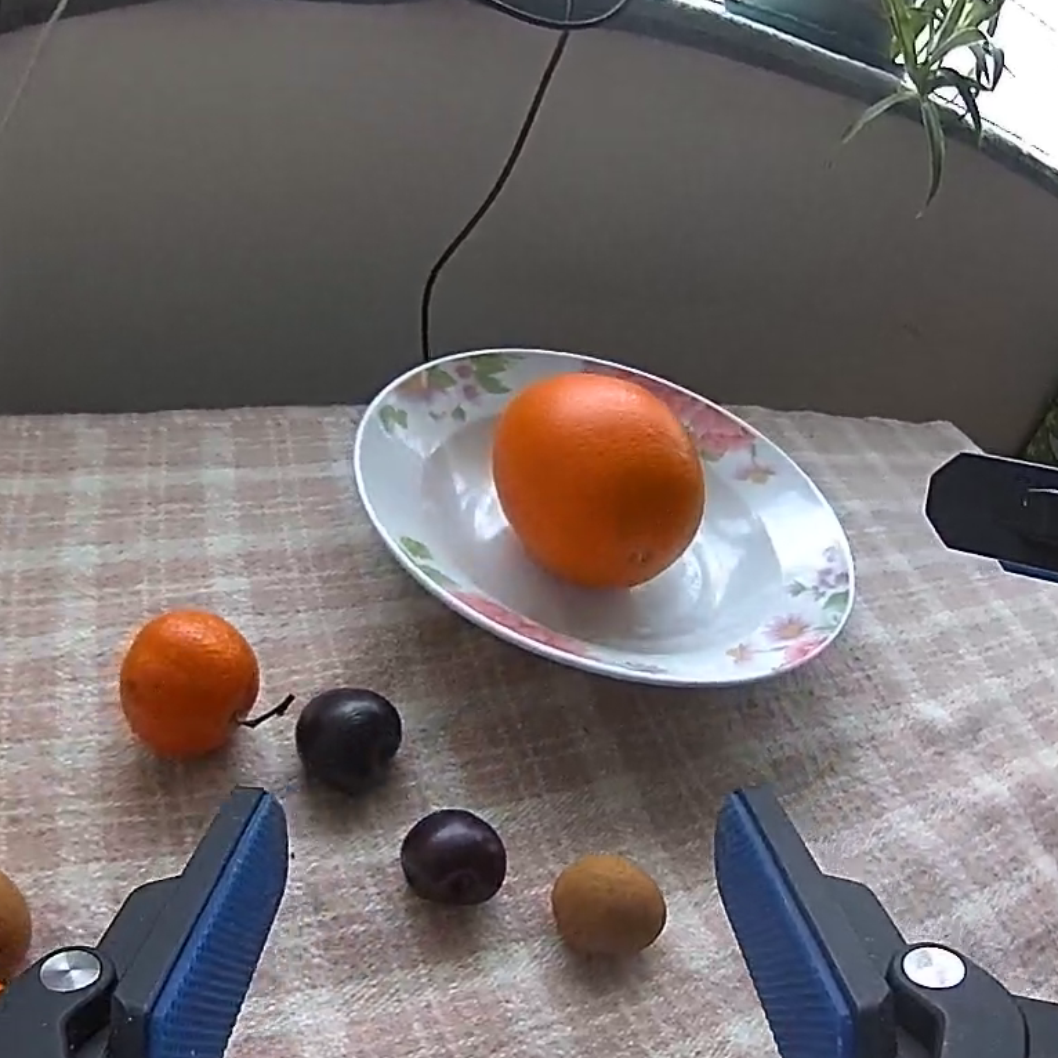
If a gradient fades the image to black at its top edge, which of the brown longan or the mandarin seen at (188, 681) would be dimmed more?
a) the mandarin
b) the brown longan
a) the mandarin
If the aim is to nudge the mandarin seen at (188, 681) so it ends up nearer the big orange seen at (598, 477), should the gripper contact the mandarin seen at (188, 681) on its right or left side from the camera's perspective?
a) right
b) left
b) left
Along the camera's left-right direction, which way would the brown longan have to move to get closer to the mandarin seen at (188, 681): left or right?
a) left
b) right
a) left
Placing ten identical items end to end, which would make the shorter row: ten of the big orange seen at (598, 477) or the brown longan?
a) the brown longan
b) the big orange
a) the brown longan
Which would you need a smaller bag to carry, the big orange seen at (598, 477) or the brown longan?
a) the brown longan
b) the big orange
a) the brown longan
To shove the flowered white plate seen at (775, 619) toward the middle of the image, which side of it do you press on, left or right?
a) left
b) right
b) right
